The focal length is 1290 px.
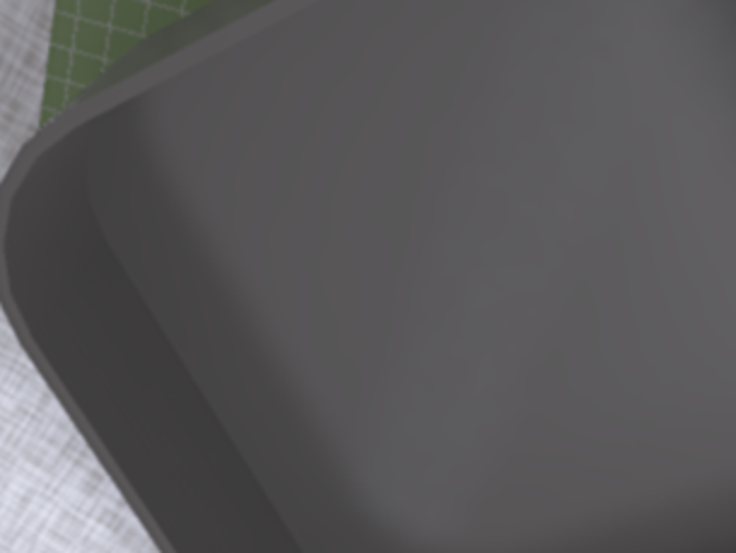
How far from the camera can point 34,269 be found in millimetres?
372

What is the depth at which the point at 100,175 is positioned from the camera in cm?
41.1

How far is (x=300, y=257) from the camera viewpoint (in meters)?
0.41

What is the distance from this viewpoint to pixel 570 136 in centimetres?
38.5

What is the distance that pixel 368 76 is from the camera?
38.5 centimetres

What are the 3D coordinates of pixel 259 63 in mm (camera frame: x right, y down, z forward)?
(-33, -64, 388)

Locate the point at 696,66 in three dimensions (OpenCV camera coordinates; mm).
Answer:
(92, -59, 371)

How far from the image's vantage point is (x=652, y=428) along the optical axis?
1.387ft

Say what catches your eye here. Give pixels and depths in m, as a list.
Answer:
- bin (551, 332): 0.413 m

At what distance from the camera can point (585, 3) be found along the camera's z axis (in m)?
0.37

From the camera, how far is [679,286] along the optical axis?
40.0cm
